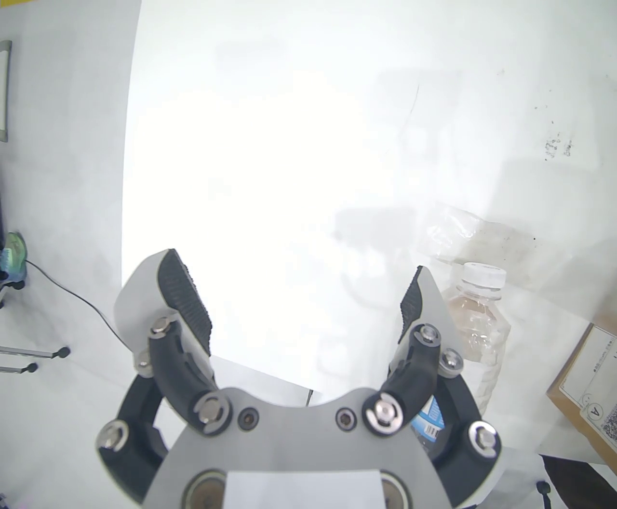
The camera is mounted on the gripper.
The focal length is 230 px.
- From where the camera sits, does the spot at pixel (57, 239) lie nearer than the spot at pixel (119, 430)?
A) Yes B) No
- B
- Looking at this photo, is the spot at pixel (397, 86) farther from the camera than the spot at pixel (315, 448)?
A) Yes B) No
- A
- Report the depth value at the spot at pixel (263, 235).
A) 53 millimeters B) 506 millimeters C) 239 millimeters D) 113 millimeters
- C
- Of the spot at pixel (371, 244) and the spot at pixel (68, 227), which one is farther from the camera?
A) the spot at pixel (68, 227) B) the spot at pixel (371, 244)
- A
- The spot at pixel (263, 235) from the spot at pixel (119, 430), distance?
A) 540 millimeters B) 192 millimeters C) 906 millimeters D) 322 millimeters
- B
